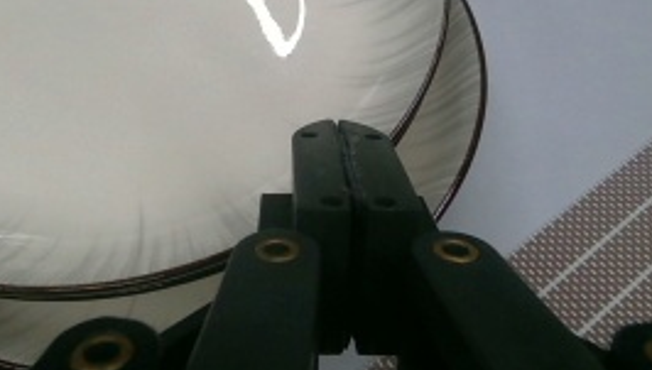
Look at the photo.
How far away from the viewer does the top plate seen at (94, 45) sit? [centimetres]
17.8 cm.
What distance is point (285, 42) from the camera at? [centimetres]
18.1 cm.
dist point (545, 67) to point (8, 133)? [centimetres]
18.1 cm.
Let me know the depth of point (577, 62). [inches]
7.4 in.
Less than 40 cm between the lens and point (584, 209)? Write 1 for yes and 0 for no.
1
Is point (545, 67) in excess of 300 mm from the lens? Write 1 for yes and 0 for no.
0
